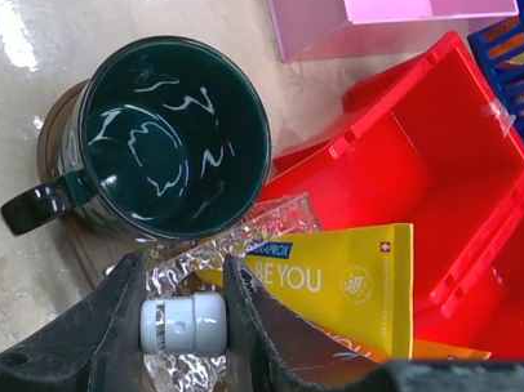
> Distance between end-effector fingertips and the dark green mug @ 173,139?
About 152 mm
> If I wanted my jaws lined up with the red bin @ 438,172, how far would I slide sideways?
Right 203 mm
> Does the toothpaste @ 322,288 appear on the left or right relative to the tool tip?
Right
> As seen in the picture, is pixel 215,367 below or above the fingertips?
Below
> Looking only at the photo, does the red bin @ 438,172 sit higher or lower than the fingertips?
Higher
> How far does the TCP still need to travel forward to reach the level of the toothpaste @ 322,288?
About 21 mm
